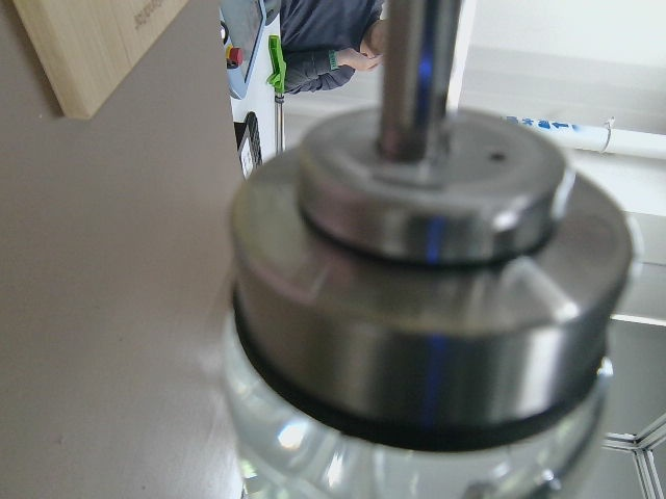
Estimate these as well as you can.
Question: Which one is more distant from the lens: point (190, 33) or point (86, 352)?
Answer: point (190, 33)

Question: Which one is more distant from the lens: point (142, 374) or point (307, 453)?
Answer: point (142, 374)

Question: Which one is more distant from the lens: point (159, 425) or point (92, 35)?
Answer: point (159, 425)

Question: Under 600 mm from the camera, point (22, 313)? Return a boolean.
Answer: true

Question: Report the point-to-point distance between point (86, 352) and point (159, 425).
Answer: 202 mm

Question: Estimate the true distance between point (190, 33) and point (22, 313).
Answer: 318 mm

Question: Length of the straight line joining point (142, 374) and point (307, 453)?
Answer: 266 mm

